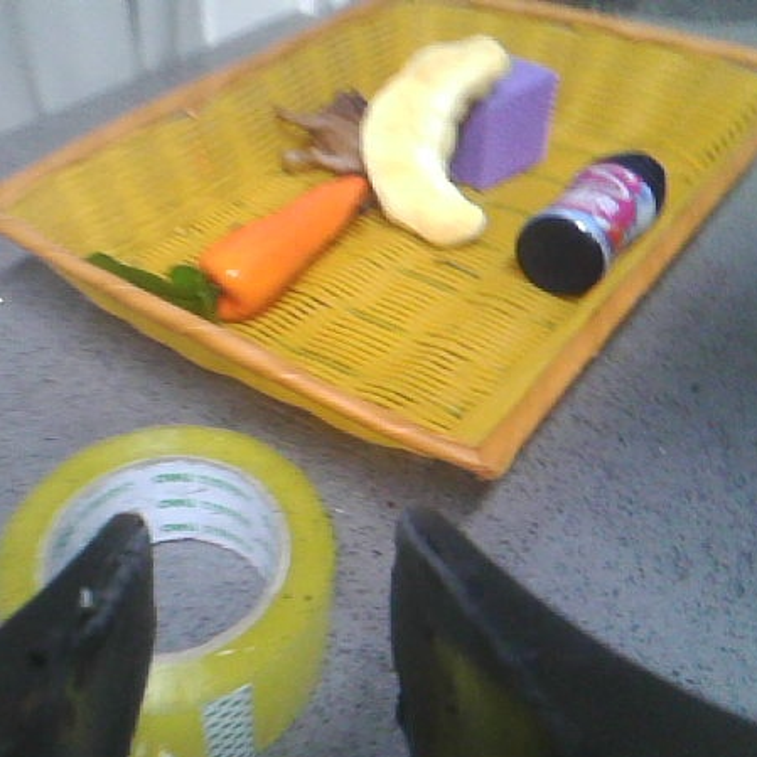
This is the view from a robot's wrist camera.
- remaining end effector advance to the orange carrot (cm): 30
- remaining end effector advance to the purple block (cm): 42
- remaining end effector advance to the tape (cm): 10
- remaining end effector advance to the yellow basket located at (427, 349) (cm): 29
- the purple block L/R of the gripper: right
